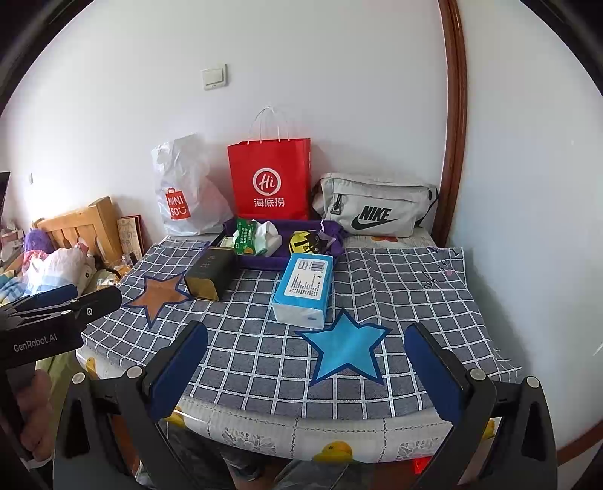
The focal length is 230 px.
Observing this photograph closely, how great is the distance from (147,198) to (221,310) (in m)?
0.746

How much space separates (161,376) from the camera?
6.4 centimetres

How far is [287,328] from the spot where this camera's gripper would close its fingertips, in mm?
295

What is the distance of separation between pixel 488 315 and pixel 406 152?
0.583 meters

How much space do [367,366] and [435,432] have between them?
16.0cm

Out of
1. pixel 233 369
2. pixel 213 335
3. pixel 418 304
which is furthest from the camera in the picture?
pixel 418 304

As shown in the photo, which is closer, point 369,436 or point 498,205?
point 369,436

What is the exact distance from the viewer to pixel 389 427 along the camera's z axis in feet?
0.793

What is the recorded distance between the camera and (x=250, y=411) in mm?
271

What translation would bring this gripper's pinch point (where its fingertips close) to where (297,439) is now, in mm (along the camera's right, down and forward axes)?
(-14, 207, 110)

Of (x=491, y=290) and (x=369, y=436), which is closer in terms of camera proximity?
(x=369, y=436)

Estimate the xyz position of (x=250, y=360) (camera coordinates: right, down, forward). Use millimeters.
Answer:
(-92, 172, 347)

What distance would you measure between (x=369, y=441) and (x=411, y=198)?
2.069ft

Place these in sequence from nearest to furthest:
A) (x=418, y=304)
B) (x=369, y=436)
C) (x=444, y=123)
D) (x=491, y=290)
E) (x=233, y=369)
(x=369, y=436) → (x=233, y=369) → (x=418, y=304) → (x=491, y=290) → (x=444, y=123)

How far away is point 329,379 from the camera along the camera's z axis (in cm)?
31.4

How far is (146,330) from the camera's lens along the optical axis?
1.242ft

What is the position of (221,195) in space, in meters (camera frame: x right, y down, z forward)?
(-0.272, -0.195, 0.686)

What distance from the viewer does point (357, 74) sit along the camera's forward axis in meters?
0.557

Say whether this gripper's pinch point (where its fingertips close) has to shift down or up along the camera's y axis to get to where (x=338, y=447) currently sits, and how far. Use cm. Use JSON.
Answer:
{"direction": "down", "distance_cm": 21.5}

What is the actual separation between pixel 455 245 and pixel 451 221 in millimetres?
90

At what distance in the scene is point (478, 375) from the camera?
0.198 feet

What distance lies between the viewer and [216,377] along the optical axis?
31.5 cm

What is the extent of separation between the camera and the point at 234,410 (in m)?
0.271

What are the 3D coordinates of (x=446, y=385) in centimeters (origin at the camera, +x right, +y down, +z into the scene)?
(5.3, 4.9, 6.6)

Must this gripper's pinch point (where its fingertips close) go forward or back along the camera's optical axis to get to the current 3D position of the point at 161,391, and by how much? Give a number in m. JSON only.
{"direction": "back", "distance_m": 0.068}

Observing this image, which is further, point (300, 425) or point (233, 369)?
point (233, 369)

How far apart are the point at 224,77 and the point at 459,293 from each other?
93.5 centimetres
